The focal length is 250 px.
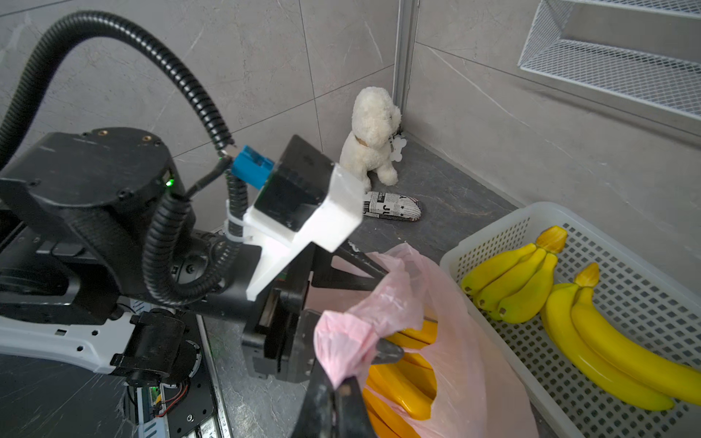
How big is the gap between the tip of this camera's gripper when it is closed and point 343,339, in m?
0.021

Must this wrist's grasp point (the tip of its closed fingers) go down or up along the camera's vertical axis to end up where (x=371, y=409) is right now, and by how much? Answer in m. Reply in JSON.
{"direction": "down", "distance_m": 0.149}

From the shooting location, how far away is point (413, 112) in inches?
30.02

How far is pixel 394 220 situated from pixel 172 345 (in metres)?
0.471

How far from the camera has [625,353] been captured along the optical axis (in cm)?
30.9

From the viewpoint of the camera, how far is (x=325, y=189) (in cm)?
10.8

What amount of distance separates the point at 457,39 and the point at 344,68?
26.5 centimetres

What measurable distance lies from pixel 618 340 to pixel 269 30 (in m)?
0.726

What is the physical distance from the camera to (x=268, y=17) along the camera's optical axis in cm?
47.7

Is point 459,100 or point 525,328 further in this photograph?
point 459,100

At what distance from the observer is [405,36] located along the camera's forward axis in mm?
644

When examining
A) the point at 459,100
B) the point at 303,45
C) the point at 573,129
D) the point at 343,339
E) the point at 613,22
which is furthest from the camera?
the point at 459,100

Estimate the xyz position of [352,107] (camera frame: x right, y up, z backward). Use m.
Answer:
(0.041, 0.299, -0.702)

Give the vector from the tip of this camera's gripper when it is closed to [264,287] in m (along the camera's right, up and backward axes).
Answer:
(-0.043, 0.014, -0.046)

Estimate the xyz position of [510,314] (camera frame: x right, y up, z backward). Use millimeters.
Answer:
(230, -118, -325)

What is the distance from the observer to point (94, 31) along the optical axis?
9.4 centimetres

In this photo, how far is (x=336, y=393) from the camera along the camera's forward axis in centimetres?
7.0

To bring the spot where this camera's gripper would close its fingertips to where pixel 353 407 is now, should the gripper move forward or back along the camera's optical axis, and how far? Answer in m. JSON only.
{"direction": "back", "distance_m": 0.031}

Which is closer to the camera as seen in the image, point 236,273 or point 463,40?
point 236,273

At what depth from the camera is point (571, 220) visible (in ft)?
1.370

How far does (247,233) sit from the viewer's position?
14.2 cm

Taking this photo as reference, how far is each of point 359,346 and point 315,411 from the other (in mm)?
22

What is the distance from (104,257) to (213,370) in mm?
396

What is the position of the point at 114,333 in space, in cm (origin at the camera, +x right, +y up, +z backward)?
(-28.4, -13.5, -31.2)

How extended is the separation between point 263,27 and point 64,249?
50.6cm

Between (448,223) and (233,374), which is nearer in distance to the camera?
(233,374)

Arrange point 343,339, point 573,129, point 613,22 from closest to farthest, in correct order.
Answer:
point 343,339 → point 613,22 → point 573,129
